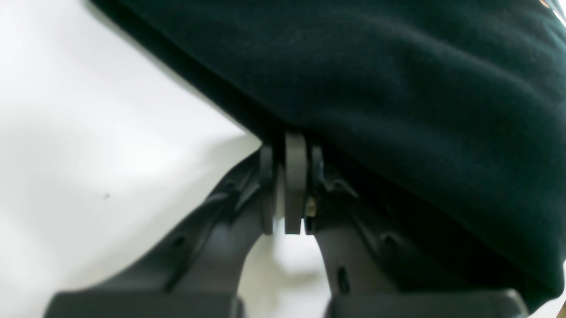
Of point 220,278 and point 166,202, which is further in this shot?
point 166,202

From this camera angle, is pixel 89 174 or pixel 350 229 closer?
pixel 350 229

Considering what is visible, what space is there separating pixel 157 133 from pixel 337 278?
0.304 feet

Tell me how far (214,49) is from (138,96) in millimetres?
40

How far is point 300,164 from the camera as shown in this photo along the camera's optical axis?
3.63 inches

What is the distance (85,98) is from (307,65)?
9.4 centimetres

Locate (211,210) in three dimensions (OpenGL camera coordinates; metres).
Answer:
(-0.022, -0.014, -0.070)

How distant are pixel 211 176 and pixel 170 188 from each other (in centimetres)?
1.7

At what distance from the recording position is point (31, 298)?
0.084 m

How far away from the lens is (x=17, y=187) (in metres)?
0.087

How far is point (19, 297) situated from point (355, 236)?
0.389ft

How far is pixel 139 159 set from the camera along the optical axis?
0.331 feet

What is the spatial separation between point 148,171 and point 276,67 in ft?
0.236

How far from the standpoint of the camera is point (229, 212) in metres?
0.071

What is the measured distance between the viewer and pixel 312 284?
0.116m

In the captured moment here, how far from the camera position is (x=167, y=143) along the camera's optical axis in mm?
105

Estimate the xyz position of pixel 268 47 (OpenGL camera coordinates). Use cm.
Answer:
(-0.9, 5.3, -11.2)

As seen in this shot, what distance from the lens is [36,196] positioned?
0.292 feet

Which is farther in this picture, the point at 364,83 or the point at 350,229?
the point at 364,83

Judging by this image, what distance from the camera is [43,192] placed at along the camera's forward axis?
0.295 ft

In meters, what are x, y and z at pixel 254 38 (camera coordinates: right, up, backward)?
(-0.015, 0.058, -0.112)
